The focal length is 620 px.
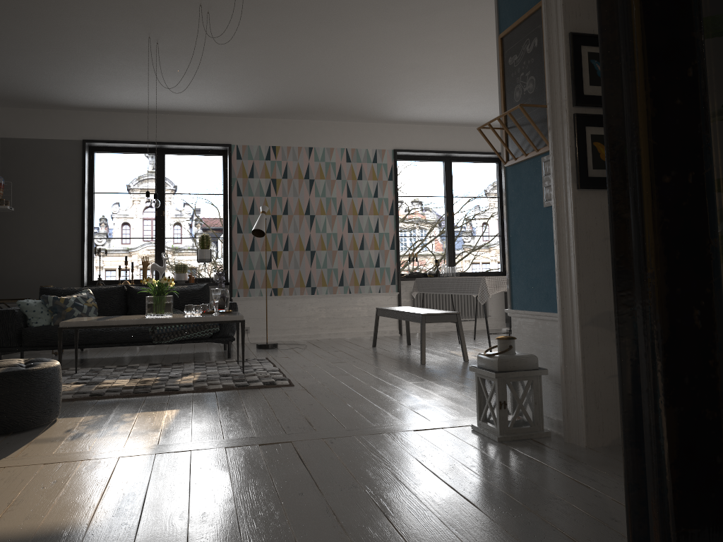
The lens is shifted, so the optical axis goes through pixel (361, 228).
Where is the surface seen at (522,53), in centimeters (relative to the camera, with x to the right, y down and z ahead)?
(87, -95, 339)

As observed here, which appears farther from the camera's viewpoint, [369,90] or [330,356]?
[369,90]

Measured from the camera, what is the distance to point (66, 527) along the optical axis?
203 centimetres

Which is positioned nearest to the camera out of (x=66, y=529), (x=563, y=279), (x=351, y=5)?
(x=66, y=529)

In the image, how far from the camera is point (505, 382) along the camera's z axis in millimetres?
3008

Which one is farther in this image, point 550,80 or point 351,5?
point 351,5

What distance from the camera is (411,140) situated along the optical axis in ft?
29.5

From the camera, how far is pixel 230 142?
328 inches

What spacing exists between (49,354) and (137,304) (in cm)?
145

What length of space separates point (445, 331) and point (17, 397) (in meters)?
6.60

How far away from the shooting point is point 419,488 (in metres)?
2.33

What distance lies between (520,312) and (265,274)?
459 cm

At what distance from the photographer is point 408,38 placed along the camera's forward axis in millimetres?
5782

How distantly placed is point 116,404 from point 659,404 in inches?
166

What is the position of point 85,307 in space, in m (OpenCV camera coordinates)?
(-2.85, 0.82, 6.44)

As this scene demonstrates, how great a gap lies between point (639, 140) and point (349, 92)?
7.09 metres

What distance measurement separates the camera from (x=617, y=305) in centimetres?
51

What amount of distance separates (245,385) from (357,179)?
4577 mm

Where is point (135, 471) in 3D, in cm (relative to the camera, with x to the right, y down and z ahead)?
(-95, 102, 263)

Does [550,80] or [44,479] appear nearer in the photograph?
[44,479]

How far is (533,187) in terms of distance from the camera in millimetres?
3300

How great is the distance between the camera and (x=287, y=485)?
239cm

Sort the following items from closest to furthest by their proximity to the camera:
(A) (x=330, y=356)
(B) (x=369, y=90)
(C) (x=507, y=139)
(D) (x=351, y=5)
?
1. (C) (x=507, y=139)
2. (D) (x=351, y=5)
3. (A) (x=330, y=356)
4. (B) (x=369, y=90)
